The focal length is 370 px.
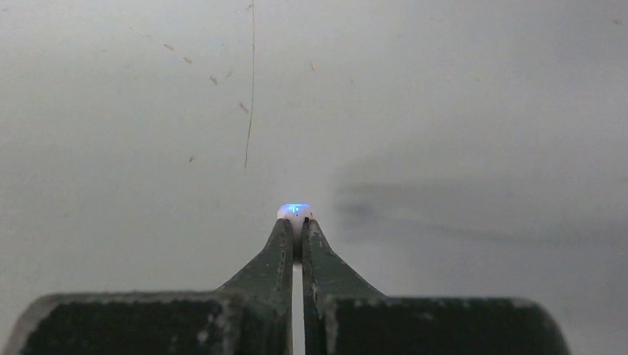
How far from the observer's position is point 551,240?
7.24 inches

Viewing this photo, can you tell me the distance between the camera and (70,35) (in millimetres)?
172

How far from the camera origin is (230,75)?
176 millimetres

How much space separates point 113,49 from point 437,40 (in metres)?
0.15

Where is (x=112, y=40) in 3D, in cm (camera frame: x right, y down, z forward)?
(-9.6, -6.5, 17.3)

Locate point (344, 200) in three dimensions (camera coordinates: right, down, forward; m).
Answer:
(0.014, 0.011, 0.179)

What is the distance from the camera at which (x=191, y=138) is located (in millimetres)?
175

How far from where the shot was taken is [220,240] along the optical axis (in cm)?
17.7

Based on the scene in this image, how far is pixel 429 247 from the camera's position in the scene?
0.18 metres

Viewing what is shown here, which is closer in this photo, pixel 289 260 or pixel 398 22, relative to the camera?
pixel 289 260

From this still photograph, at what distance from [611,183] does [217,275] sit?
0.643 feet

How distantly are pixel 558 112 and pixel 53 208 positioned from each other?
0.25 metres

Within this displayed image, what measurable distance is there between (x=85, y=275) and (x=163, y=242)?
0.04 metres

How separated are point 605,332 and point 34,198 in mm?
287

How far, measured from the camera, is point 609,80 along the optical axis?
0.18m

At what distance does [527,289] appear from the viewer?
184mm

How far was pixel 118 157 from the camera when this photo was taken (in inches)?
6.85

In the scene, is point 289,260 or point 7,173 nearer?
point 289,260

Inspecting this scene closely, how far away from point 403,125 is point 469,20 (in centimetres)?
5.9

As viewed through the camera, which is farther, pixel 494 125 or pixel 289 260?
pixel 494 125

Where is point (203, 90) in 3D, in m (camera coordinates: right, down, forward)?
(-0.053, -0.041, 0.175)
